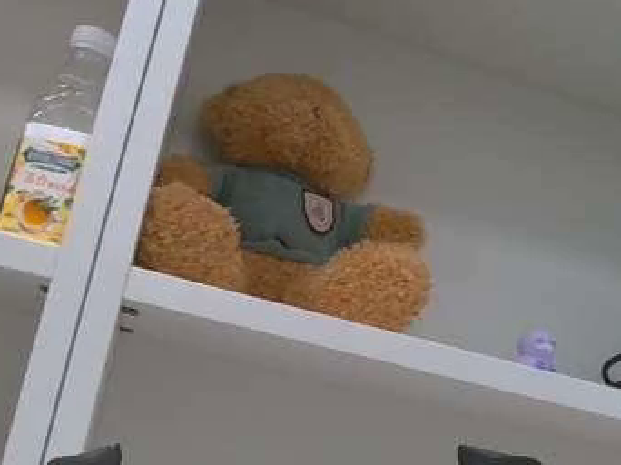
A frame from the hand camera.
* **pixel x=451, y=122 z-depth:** 72.7 cm
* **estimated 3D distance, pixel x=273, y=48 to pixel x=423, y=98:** 15.6 cm
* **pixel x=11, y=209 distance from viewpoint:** 41.3 cm
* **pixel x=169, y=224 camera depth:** 41.7 cm
